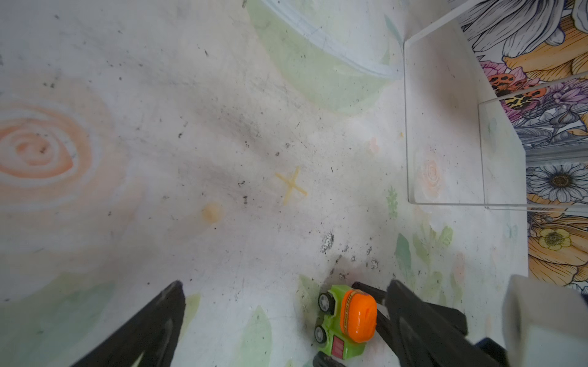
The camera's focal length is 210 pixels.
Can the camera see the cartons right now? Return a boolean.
false
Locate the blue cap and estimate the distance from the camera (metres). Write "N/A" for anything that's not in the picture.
N/A
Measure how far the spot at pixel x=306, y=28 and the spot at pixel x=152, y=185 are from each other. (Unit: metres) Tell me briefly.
Looks like 0.172 meters.
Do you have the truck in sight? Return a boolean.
true
